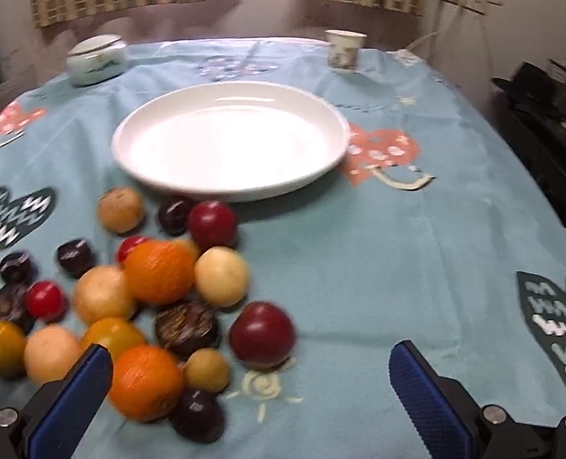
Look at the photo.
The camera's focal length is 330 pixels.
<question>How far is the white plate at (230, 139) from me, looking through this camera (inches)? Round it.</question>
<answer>It's about 15 in away.</answer>
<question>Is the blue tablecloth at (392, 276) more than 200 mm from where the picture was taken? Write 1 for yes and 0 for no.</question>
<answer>1</answer>
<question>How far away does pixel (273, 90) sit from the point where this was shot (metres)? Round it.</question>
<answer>Its depth is about 0.43 m.</answer>
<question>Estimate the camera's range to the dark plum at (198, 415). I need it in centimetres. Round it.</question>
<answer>It's roughly 15 cm from the lens.</answer>
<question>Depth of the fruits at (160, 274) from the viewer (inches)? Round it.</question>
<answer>Approximately 8 in.</answer>
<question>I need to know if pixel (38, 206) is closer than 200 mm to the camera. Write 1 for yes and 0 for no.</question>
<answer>0</answer>
